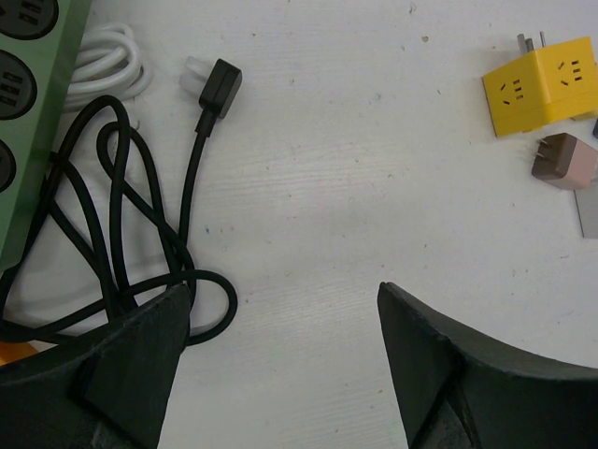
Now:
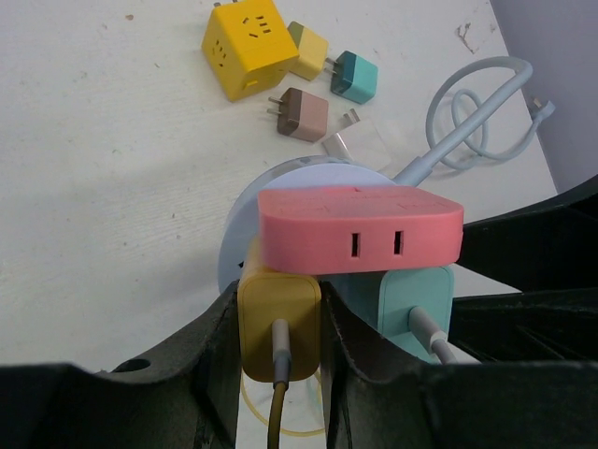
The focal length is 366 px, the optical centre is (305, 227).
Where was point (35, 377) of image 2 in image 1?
on the gripper
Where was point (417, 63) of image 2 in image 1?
out of view
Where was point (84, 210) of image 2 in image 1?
[357, 228]
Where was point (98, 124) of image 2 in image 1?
[381, 148]
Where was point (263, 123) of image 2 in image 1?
[520, 163]
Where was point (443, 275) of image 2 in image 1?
out of view
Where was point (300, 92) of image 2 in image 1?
[575, 139]
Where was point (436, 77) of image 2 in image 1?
out of view
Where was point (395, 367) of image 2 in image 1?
on the gripper
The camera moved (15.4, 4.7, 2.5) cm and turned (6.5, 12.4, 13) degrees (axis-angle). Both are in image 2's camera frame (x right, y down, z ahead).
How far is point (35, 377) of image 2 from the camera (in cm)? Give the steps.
Match in image 1: it moves with the camera, so can't triangulate
Depth ≈ 3.5 cm
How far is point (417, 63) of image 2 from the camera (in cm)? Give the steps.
Match in image 1: out of view, so can't triangulate
Depth ≈ 46.9 cm
